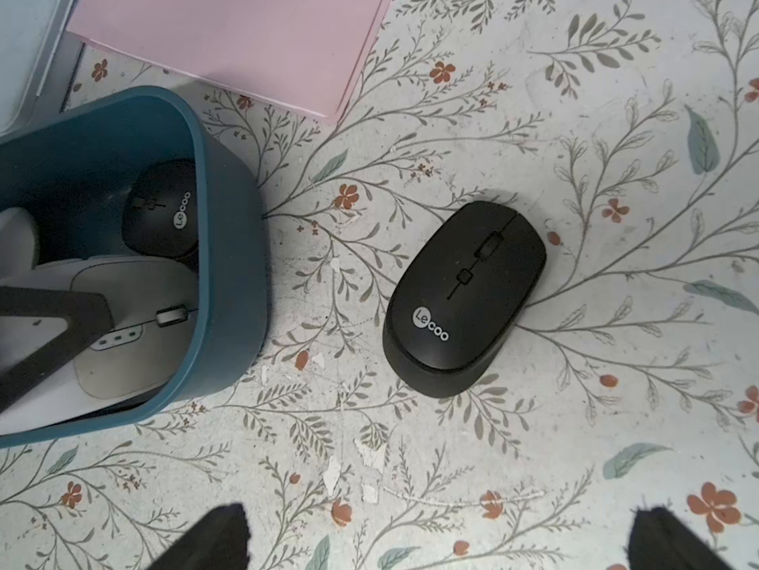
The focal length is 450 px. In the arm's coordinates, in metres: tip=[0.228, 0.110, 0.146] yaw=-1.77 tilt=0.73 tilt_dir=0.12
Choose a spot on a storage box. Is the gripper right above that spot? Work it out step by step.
Storage box: pixel (237, 270)
Spot straight below the gripper: (519, 446)
Gap right in the picture: about -0.138 m
Gap up in the picture: about 0.081 m
Picture right, in the arm's axes = (cos(yaw), sin(yaw)) = (cos(-1.77), sin(-1.77)) = (-0.198, -0.980)
Picture up, in the arm's axes = (-sin(yaw), cos(yaw)) = (0.980, -0.198)
Move = gap right * picture right + gap up * picture up = -0.138 * (-0.198, -0.980) + 0.081 * (0.980, -0.198) = (0.107, 0.119) m
Target = tip + move = (0.228, 0.110) + (0.107, 0.119) = (0.335, 0.229) m
Length of the move = sqrt(0.107^2 + 0.119^2) = 0.160 m
Lined up (within 0.02 m)? 0.160 >= 0.02, so no
